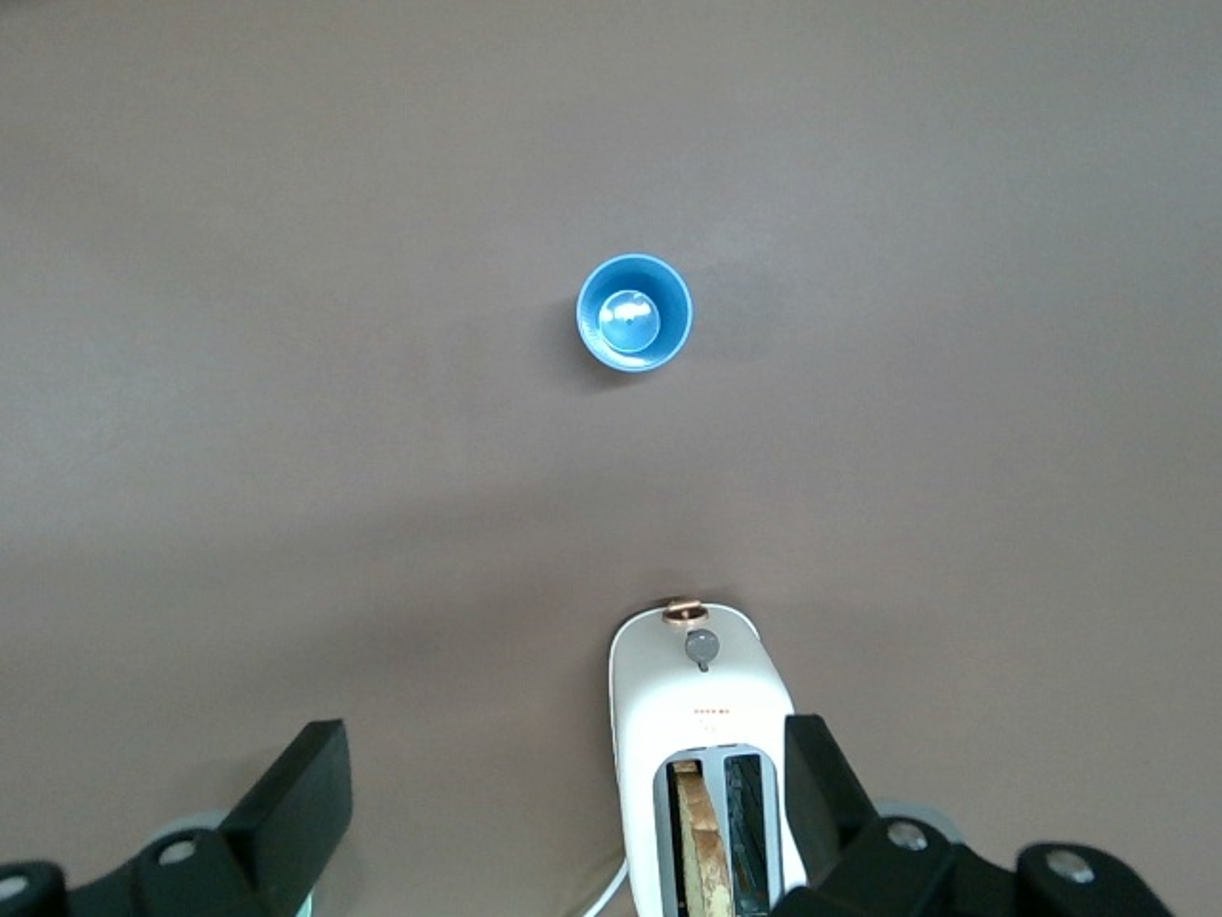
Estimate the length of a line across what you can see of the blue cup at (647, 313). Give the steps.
Real size ≈ 8.6 cm
Endpoints: (577, 313), (692, 313)
Size in the image = 692 − 577 = 115 px
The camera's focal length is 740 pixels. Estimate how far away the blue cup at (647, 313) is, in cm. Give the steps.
Distance from the camera = focal length × real size / size in the image = 740 × 8.6 / 115 = 55.3 cm
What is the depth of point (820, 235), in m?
0.621
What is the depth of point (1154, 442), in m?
0.646
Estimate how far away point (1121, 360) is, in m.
0.635
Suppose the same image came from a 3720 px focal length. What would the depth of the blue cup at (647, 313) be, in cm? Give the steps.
Distance from the camera = focal length × real size / size in the image = 3720 × 8.6 / 115 = 278.2 cm
